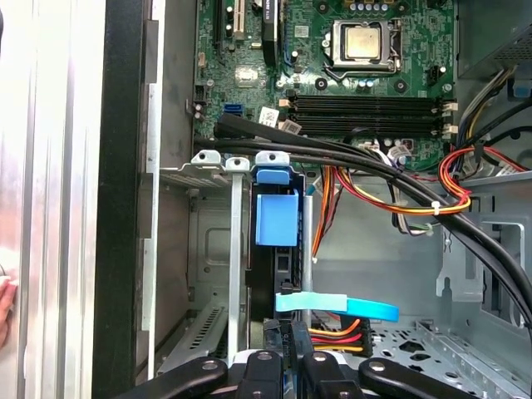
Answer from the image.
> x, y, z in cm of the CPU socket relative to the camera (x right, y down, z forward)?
(8.7, -14.6, 30.5)
